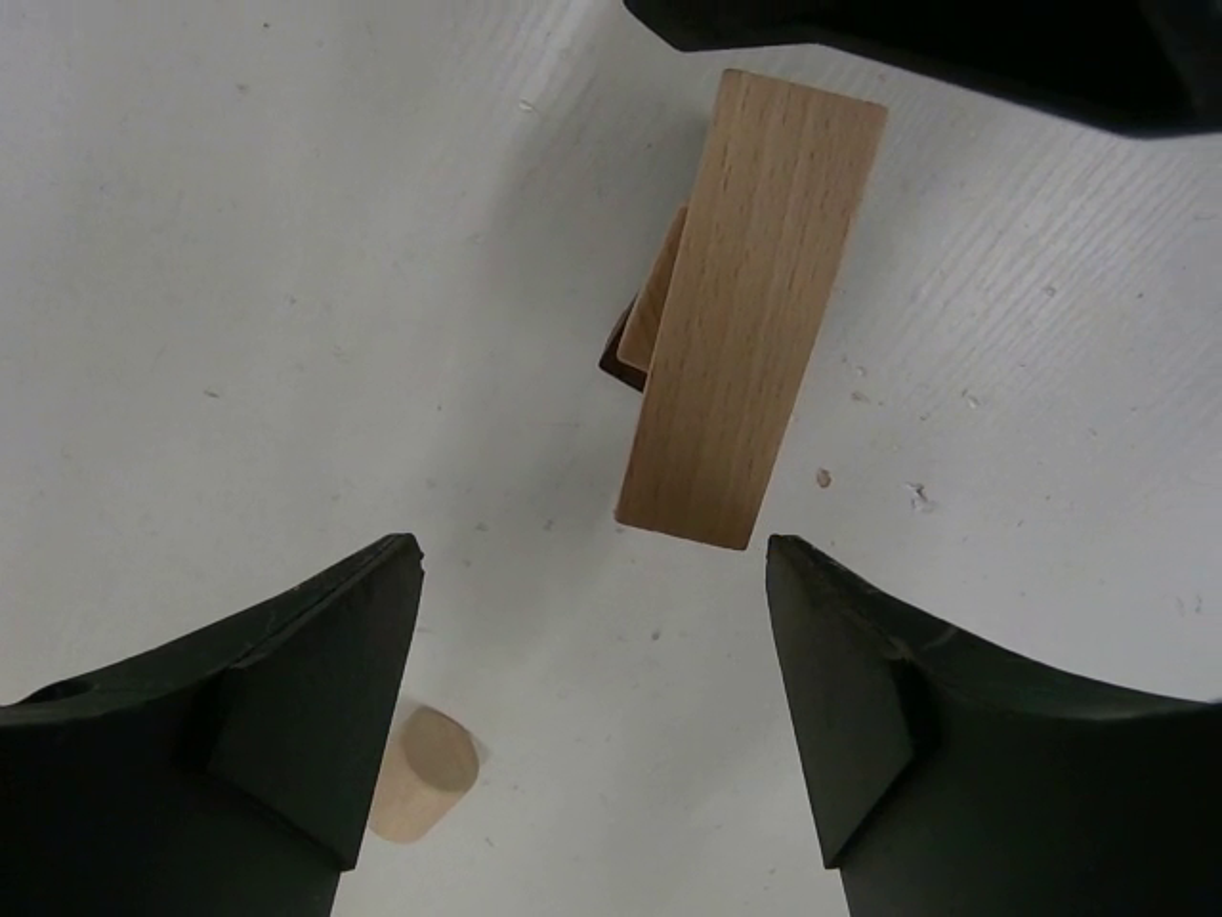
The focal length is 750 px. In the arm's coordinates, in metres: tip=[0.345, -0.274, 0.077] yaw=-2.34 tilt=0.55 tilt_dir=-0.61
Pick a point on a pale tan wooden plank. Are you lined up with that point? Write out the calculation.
Pale tan wooden plank: pixel (791, 148)
Going straight down, the gripper lands at: (616, 452)
Gap right in the image ≈ 0.033 m
Gap up in the image ≈ 0.072 m
Image right, in the arm's axes = (cos(yaw), sin(yaw)) = (cos(-2.34), sin(-2.34)) = (-0.696, -0.718)
Image up, in the arm's axes = (-sin(yaw), cos(yaw)) = (0.718, -0.696)
Move = gap right × image right + gap up × image up = 0.033 × (-0.696, -0.718) + 0.072 × (0.718, -0.696) = (0.029, -0.074) m
Target = tip + move = (0.345, -0.274) + (0.029, -0.074) = (0.374, -0.348) m
Distance to move = √(0.029² + (-0.074)²) = 0.079 m
Lined up (within 0.02 m)? 0.079 ≥ 0.02, so no
